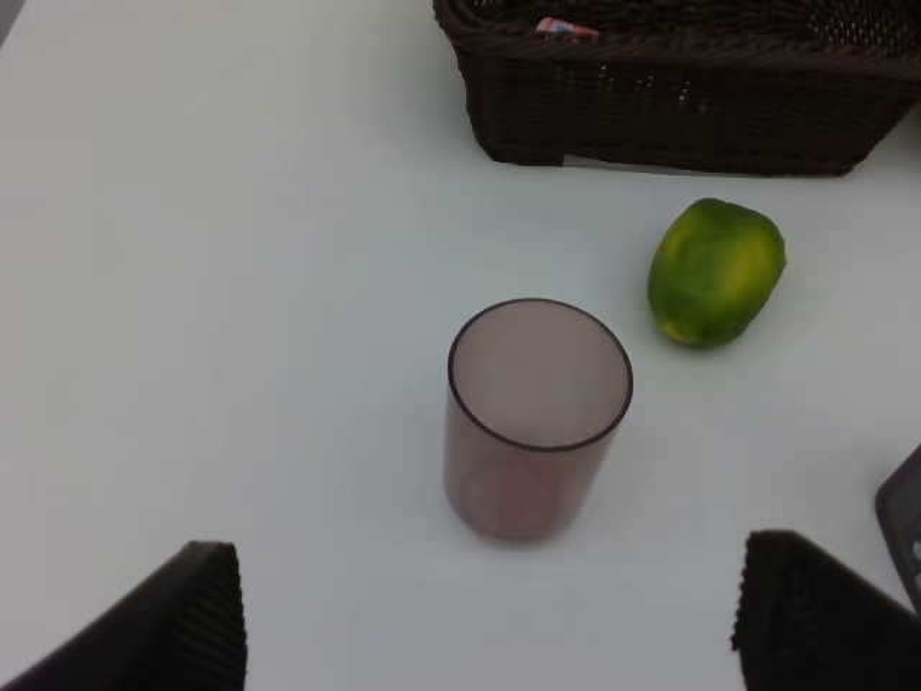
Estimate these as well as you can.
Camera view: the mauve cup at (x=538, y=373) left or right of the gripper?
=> right
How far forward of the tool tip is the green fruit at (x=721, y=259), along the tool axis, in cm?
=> 31.0
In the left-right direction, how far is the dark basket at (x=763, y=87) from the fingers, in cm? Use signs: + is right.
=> 15.9
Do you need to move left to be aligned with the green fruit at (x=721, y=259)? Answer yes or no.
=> no
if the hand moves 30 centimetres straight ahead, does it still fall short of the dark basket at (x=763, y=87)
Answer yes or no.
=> yes
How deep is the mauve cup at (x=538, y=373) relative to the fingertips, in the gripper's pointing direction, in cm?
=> 23.6
